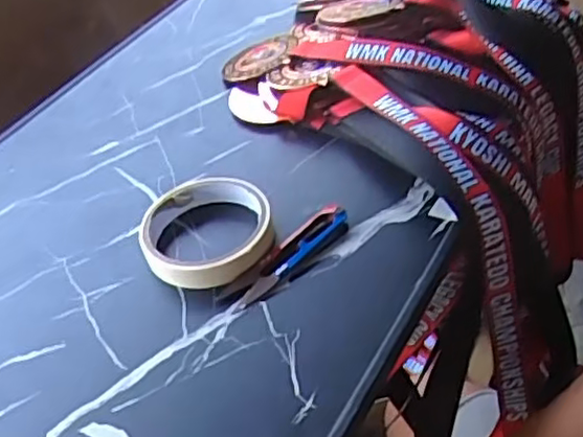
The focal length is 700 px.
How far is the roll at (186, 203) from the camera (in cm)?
47.2
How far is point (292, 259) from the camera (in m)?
0.45
